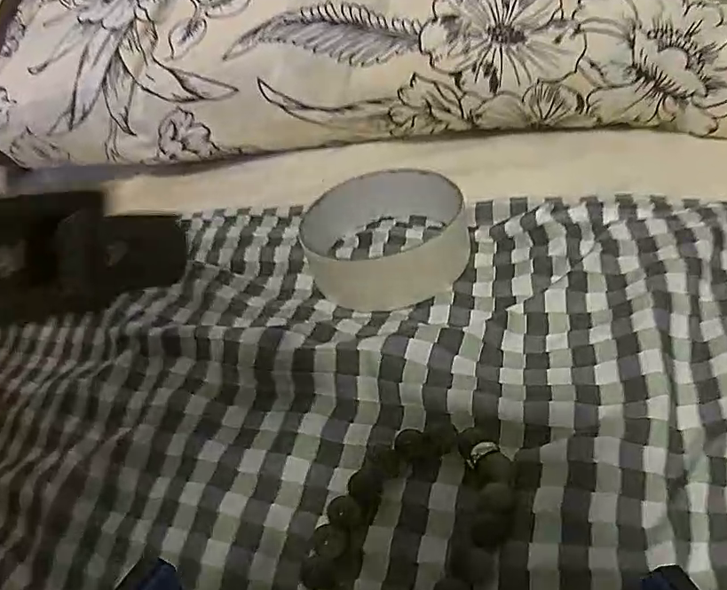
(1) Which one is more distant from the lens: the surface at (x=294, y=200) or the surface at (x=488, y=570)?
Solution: The surface at (x=294, y=200) is further away.
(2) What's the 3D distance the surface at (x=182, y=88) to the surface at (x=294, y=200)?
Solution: roughly 13.1 cm
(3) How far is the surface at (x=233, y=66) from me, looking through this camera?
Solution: Approximately 35.9 cm.
